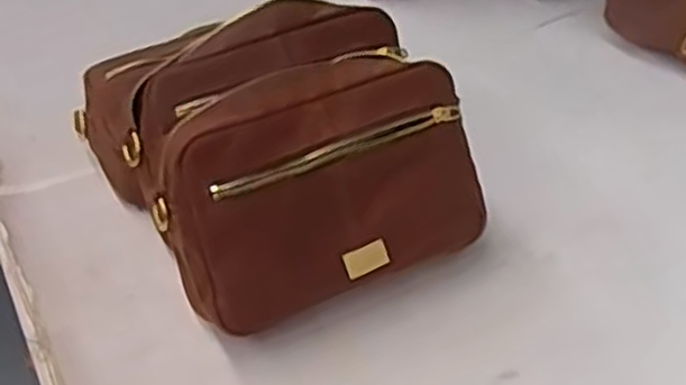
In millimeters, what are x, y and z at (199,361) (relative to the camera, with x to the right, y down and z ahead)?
(-84, 99, 484)

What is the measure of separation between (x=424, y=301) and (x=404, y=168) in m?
0.092

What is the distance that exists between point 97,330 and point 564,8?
553mm

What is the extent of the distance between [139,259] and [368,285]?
156 mm

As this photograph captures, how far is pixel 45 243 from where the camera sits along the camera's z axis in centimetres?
56.8

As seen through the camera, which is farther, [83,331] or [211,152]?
[83,331]

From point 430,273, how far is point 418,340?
59 mm

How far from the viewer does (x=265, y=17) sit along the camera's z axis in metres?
0.538

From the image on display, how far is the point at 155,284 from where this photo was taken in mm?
534

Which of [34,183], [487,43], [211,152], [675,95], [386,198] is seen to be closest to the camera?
[211,152]

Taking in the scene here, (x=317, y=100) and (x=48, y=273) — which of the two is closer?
(x=317, y=100)

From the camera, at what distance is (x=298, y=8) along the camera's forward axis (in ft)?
1.802

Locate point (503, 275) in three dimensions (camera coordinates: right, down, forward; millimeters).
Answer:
(102, 53, 537)

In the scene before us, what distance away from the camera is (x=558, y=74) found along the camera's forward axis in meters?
0.736

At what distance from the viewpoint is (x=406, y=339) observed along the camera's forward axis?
1.630ft

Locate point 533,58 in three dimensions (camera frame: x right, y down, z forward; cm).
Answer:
(17.5, -12.2, 76.9)

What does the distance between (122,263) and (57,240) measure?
5.3 centimetres

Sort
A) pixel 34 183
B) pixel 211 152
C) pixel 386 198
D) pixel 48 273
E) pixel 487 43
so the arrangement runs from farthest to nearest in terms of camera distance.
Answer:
pixel 487 43
pixel 34 183
pixel 48 273
pixel 386 198
pixel 211 152

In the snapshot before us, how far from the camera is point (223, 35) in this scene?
54.0 cm

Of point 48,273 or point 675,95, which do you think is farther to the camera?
point 675,95

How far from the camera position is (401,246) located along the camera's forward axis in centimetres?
49.1

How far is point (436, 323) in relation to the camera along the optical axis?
507 mm

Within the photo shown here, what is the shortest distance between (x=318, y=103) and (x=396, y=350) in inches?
5.97
